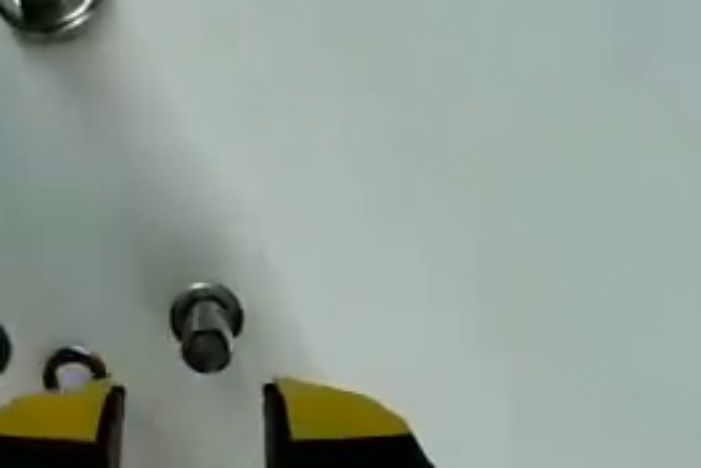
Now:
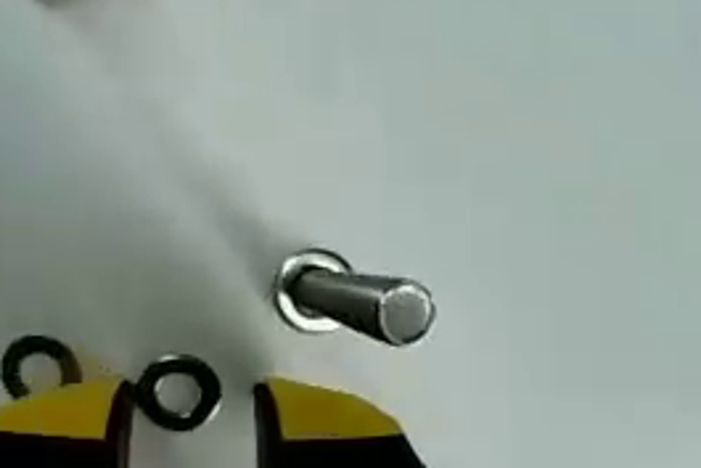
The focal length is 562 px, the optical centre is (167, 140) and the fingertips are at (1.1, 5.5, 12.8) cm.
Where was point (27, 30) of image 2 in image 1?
[10, 70]
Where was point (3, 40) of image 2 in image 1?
out of view
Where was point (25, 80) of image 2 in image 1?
[1, 111]
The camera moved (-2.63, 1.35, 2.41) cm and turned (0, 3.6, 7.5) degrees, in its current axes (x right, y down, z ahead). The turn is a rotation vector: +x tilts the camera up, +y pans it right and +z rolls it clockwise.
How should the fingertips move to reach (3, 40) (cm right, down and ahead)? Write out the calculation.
In image 1: out of view, so can't triangulate
Depth by eye ≈ 14.1 cm
Right of the camera ≈ -4.3 cm
Down from the camera ≈ -2.6 cm
Offset = (right, down, depth) - fingertips = (-4.3, -2.6, 14.1) - (1.1, 5.5, 12.8) = (-5.4, -8.1, 1.3) cm
Is that point where the fingertips would close? no
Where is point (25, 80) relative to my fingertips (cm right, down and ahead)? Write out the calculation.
In image 1: (1, 111)
Lens distortion: small
Corrected for the turn = (1, 111) rotated by (0, -3.6, -7.5) degrees = (-41, 135)
Parallax in x = -41 - 25 = -66 px
Pixels from centre = -41 - 167 = -208 px
Depth = (focal length × move right - pixels from centre × move ahead) / parallax = (562 × (-2.63) - (-208) × 2.41) / (-66) = (-1478.06 - (-501.28)) / (-66) = -976.78 / (-66) = 14.8 cm
Right of the camera ≈ -3.9 cm
Down from the camera ≈ -1.6 cm
Offset = (right, down, depth) - fingertips = (-3.9, -1.6, 14.8) - (1.1, 5.5, 12.8) = (-5.0, -7.1, 2.0) cm
Is that point where the fingertips would close? no
